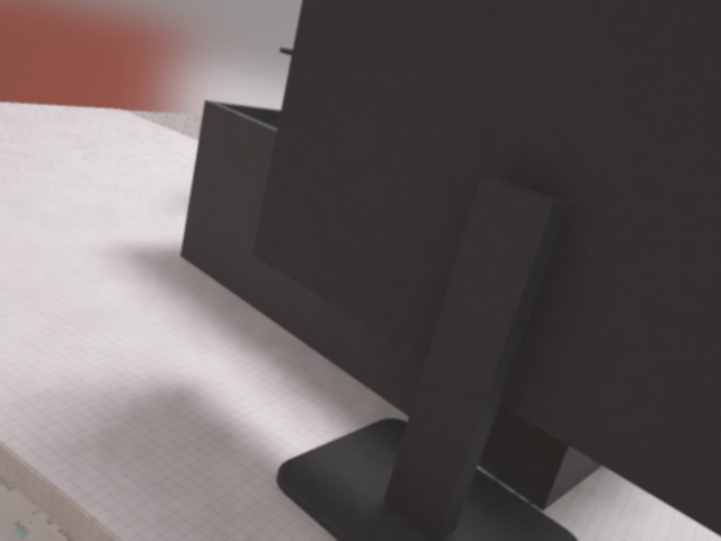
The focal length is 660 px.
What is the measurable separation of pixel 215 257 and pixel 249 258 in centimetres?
7.2

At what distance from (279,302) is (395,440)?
0.258m

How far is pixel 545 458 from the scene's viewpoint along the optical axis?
0.573 meters

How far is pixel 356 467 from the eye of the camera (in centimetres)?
56.2

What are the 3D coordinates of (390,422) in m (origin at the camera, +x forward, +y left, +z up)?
(0.641, -0.029, -0.147)

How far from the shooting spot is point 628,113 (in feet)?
1.304

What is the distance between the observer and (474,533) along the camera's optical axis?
516 millimetres

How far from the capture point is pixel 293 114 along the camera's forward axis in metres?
0.590

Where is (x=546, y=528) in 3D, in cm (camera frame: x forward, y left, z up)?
(54.2, -15.5, -21.4)

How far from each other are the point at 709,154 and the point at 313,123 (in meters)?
0.322

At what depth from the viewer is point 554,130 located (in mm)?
430

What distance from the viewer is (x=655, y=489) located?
409 millimetres

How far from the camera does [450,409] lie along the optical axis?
1.560ft

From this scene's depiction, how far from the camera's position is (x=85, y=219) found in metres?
0.991

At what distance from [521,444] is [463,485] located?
0.398 feet

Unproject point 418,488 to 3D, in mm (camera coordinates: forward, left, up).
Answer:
(502, -44, -166)
